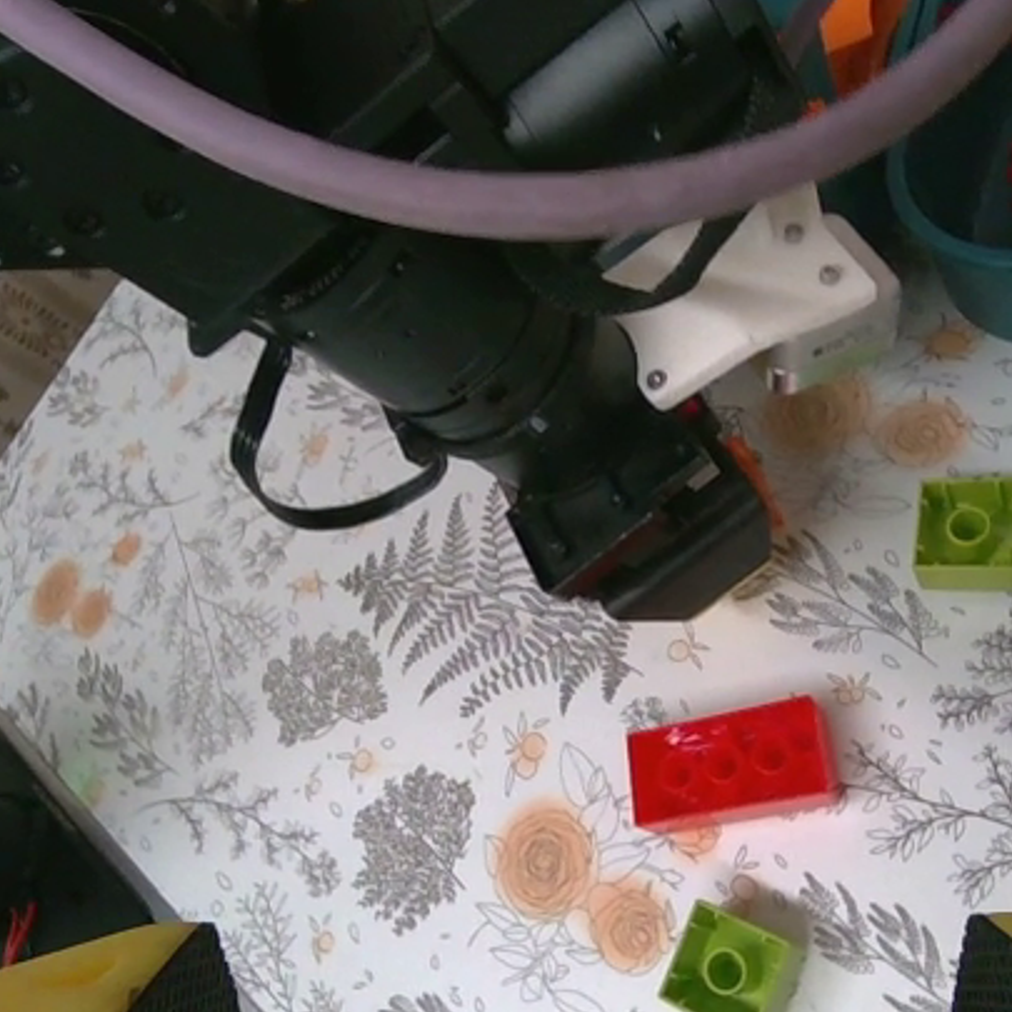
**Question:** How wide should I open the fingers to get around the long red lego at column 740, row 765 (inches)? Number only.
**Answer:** 1.3

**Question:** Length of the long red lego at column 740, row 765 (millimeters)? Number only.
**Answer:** 65

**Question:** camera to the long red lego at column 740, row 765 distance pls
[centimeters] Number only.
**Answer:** 30.8

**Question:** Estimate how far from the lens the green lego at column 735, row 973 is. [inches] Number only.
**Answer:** 11.5

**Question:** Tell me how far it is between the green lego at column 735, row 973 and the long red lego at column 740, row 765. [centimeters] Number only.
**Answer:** 6.2

